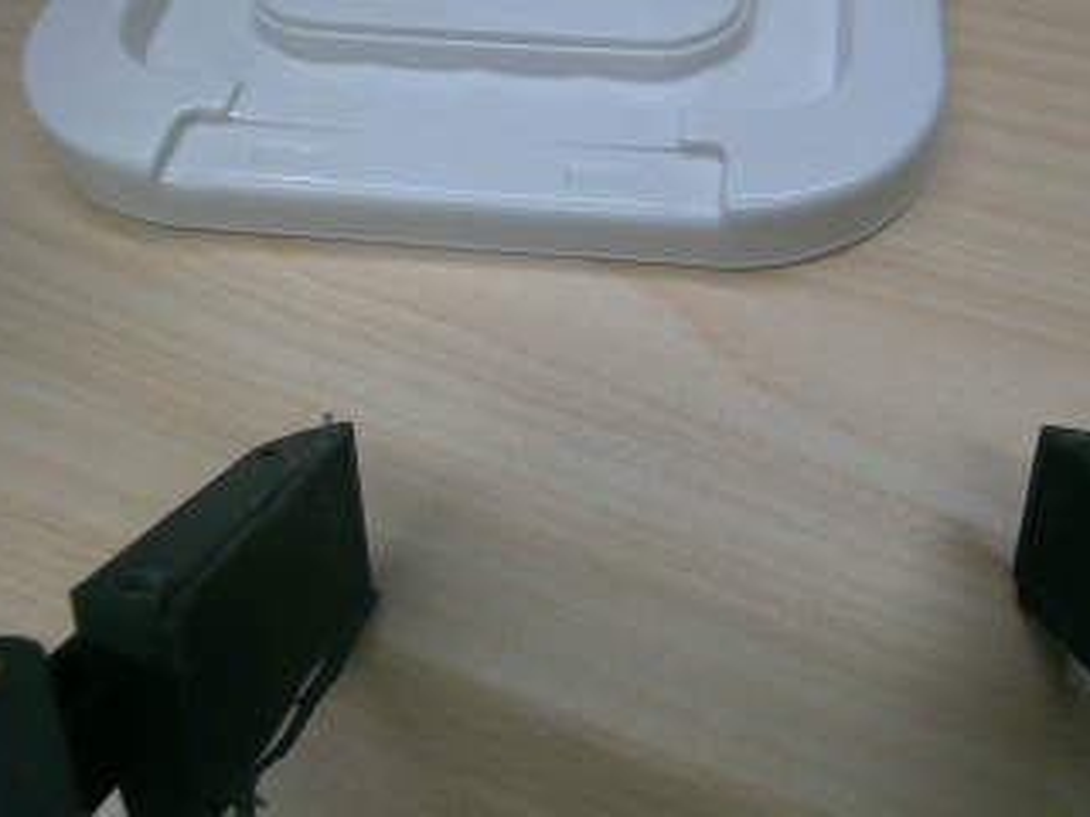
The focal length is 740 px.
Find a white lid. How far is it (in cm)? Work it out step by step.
Pixel: (699, 131)
Endpoints: (49, 134), (935, 134)
Span in pixels = 935 - 49 = 886 px
Actual span ~ 14.7 cm
Depth = focal length * actual span / span in pixels = 740 * 14.7 / 886 = 12.3 cm
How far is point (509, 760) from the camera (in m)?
0.090
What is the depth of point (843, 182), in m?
0.116
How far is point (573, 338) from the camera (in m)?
0.118
